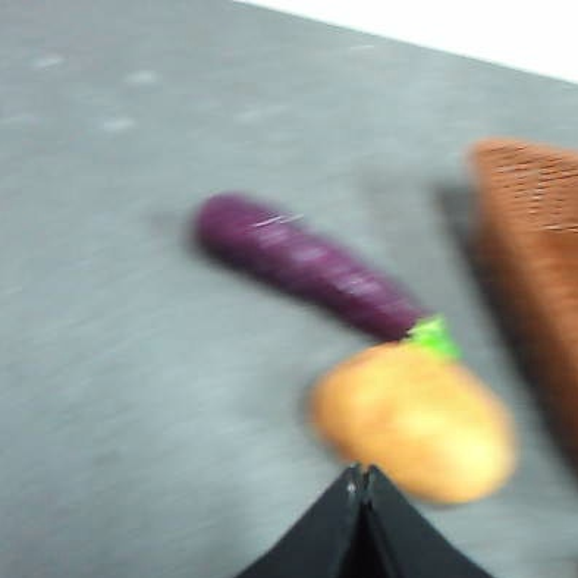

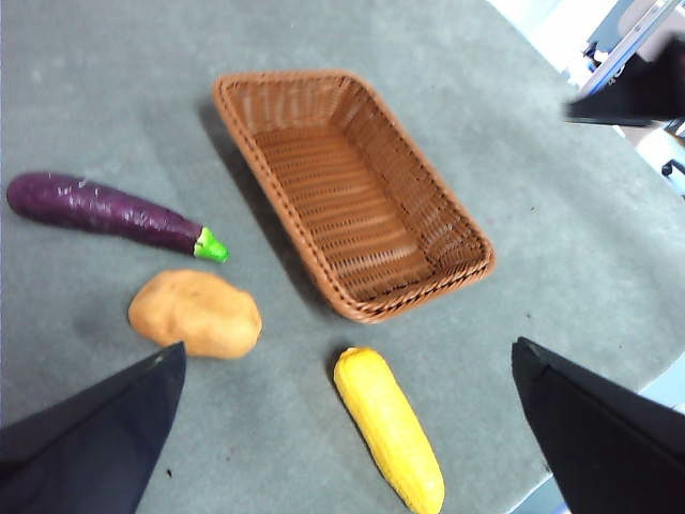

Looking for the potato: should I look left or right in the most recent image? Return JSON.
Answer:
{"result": "left"}
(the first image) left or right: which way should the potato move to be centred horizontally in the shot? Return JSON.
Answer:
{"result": "left"}
